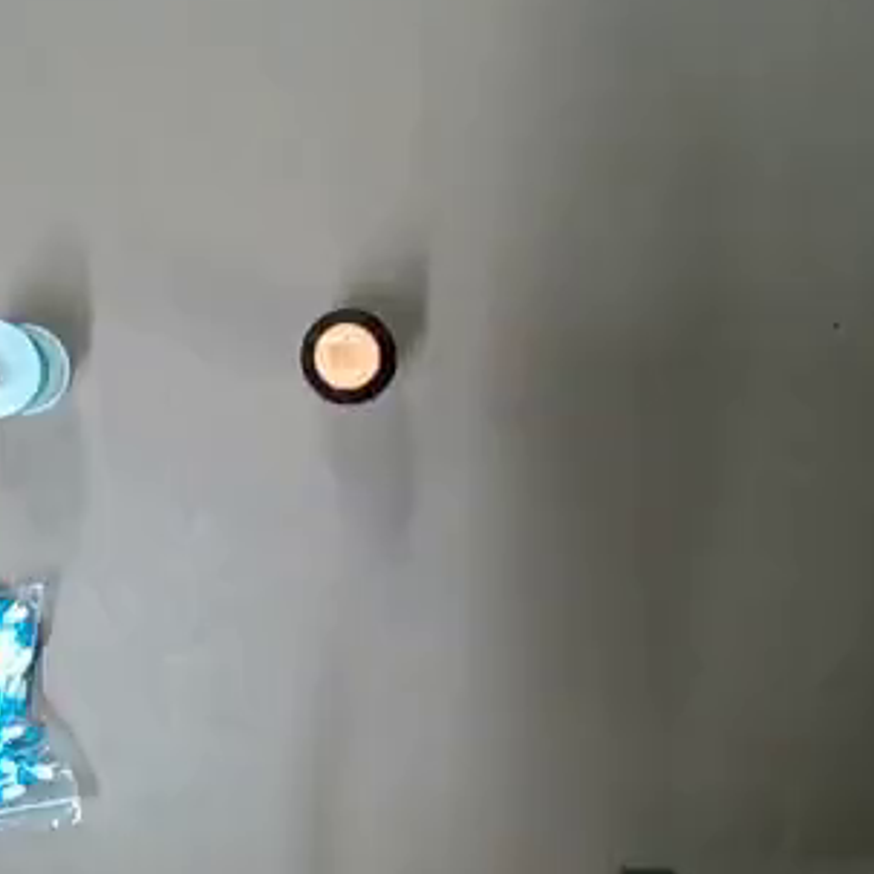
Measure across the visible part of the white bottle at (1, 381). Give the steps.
Actual span ≈ 4.4 cm
Endpoints: (1, 321), (1, 416)
Span in pixels = 416 - 321 = 95 px
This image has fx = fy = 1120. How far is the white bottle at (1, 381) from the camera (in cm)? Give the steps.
Distance from the camera = focal length * actual span / span in pixels = 1120 * 4.4 / 95 = 51.9 cm
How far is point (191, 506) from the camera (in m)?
0.601
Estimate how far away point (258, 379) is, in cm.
59.2
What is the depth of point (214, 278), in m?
0.587
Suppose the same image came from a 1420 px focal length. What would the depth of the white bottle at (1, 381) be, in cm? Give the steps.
Distance from the camera = focal length * actual span / span in pixels = 1420 * 4.4 / 95 = 65.8 cm
